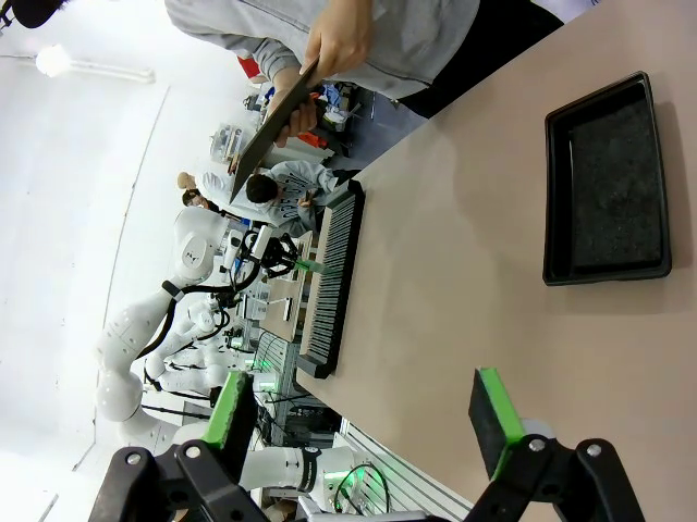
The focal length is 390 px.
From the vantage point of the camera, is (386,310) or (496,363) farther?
(386,310)

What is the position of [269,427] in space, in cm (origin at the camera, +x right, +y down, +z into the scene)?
(-45.5, 88.9, 204.2)

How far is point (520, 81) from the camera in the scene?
1.517 feet

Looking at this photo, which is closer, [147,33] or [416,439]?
[416,439]

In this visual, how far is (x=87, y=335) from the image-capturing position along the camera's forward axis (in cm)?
441.8

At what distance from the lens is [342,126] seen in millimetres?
3924

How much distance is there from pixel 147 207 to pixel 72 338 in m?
2.131

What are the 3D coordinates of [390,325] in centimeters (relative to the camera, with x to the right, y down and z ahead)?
(7.0, 9.9, 68.2)

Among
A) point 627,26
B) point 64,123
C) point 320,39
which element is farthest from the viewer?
point 64,123

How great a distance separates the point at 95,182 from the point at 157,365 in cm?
408.0

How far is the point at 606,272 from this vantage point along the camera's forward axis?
29.4cm

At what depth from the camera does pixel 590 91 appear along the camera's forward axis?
0.342m

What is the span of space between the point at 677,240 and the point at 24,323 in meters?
6.049

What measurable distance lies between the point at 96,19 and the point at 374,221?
548.5 centimetres

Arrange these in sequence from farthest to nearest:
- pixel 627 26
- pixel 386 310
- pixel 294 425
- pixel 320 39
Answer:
pixel 294 425 → pixel 386 310 → pixel 320 39 → pixel 627 26

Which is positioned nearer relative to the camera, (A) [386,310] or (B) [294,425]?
(A) [386,310]

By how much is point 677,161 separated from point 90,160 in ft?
19.819

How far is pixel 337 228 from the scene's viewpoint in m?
1.029

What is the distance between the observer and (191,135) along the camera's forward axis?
524.7 centimetres

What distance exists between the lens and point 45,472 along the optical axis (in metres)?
3.050

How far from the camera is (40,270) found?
4134 millimetres

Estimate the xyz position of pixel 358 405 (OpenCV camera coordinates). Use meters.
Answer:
(0.016, 0.264, 0.730)

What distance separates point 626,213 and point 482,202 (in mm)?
238
